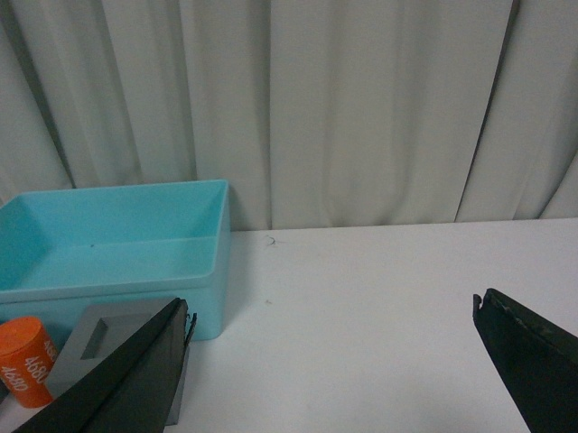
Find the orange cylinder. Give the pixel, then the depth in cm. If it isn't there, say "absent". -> column 28, row 359, 32.4 cm
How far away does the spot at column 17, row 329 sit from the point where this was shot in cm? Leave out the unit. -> 33.4
